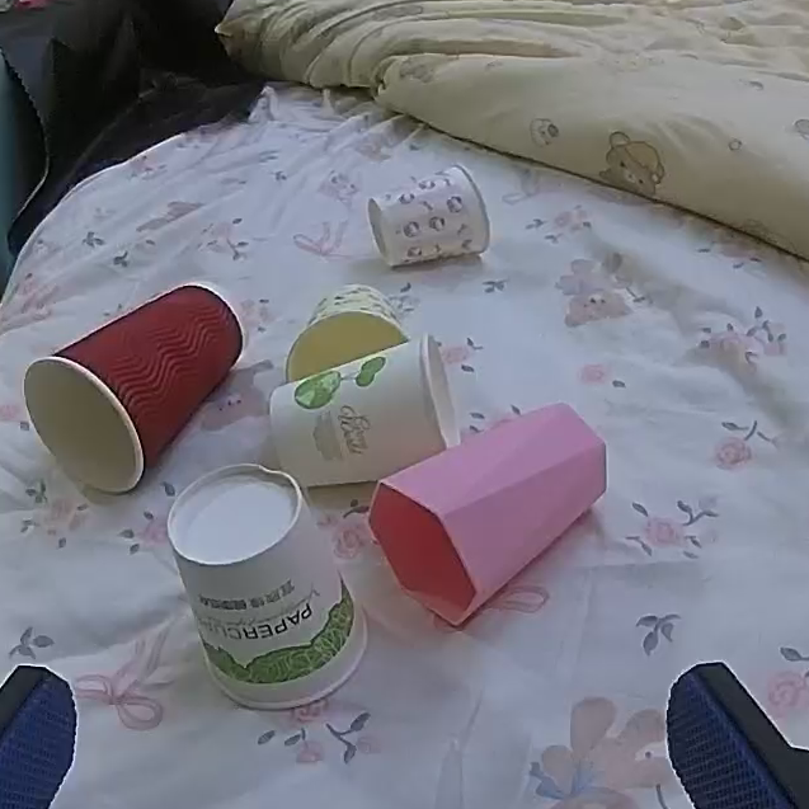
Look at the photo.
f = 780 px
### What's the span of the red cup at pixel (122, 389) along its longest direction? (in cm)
13.3cm

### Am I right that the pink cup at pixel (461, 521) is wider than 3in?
no

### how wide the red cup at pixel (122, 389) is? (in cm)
7.4cm

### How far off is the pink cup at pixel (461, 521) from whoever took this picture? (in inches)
11.6in

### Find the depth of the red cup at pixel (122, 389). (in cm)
38.5cm

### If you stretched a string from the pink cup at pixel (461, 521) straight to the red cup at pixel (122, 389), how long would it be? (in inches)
7.6in

